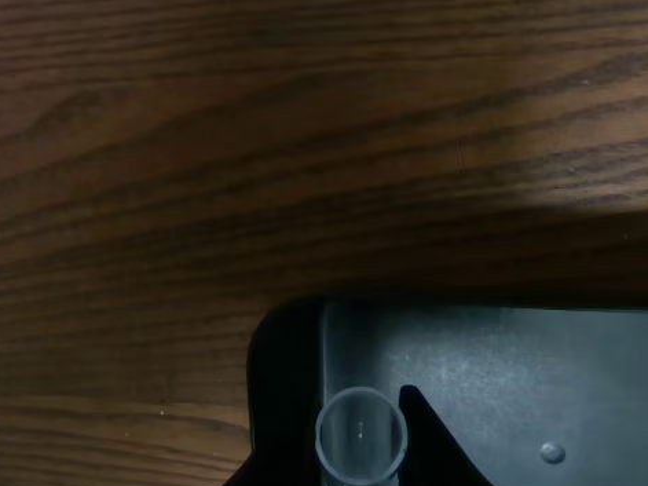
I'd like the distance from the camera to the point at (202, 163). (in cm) 16.5 cm
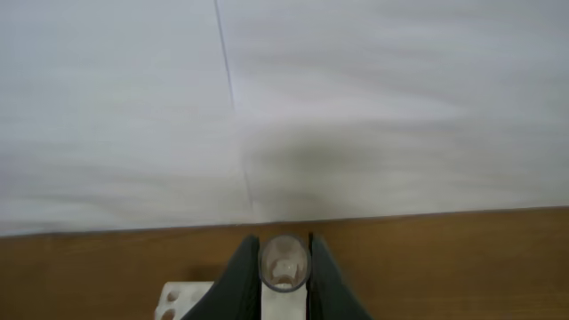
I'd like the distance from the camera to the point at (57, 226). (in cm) 50.1 cm
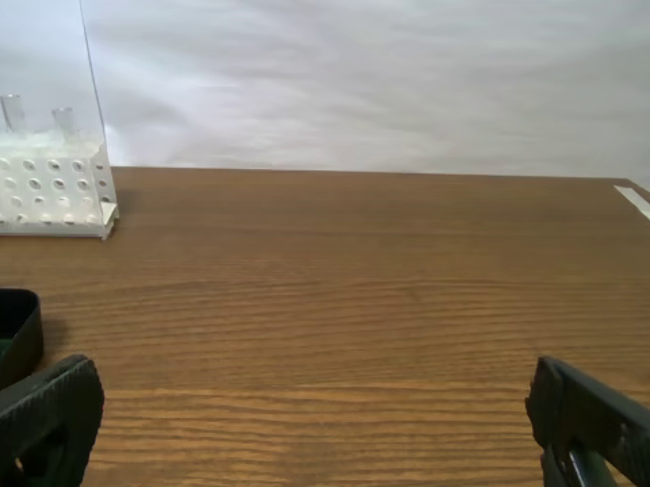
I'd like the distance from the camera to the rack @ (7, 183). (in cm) 41.1 cm
